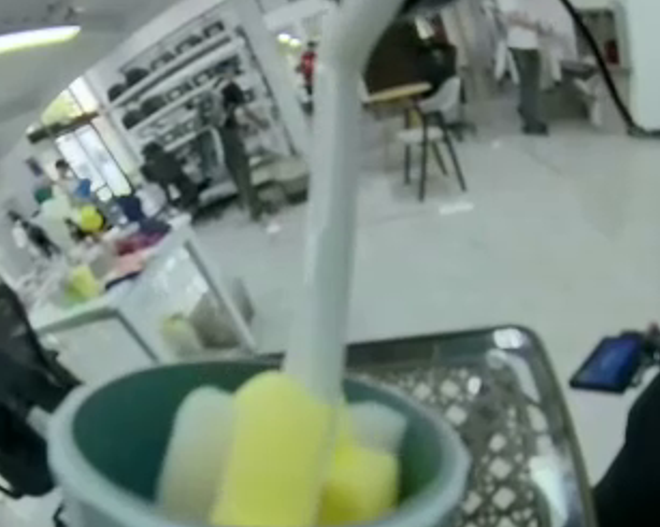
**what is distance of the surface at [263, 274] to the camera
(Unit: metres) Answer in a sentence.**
Looking through the camera, the surface at [263, 274] is about 2.37 metres away.

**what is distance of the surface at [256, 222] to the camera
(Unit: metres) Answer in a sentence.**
Looking through the camera, the surface at [256, 222] is about 3.29 metres away.

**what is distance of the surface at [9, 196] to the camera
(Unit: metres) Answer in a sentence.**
Looking through the camera, the surface at [9, 196] is about 4.29 metres away.

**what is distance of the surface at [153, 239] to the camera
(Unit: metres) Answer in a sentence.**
Looking through the camera, the surface at [153, 239] is about 1.10 metres away.

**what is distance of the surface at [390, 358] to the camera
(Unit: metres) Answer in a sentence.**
Looking through the camera, the surface at [390, 358] is about 0.52 metres away.

